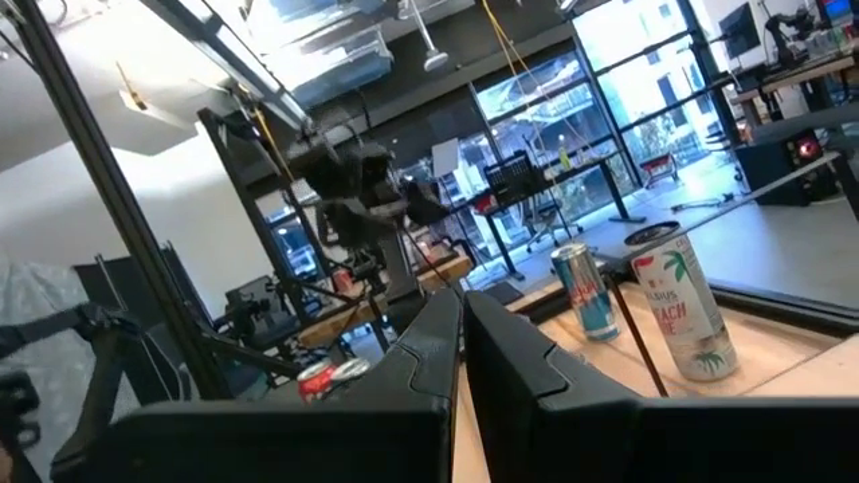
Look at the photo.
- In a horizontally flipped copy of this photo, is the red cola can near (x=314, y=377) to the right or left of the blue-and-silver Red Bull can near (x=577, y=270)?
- right
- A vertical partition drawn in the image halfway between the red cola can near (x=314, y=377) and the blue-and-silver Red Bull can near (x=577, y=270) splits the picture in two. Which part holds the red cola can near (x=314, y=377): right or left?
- left
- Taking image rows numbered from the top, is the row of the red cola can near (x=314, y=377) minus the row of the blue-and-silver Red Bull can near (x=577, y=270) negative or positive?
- positive
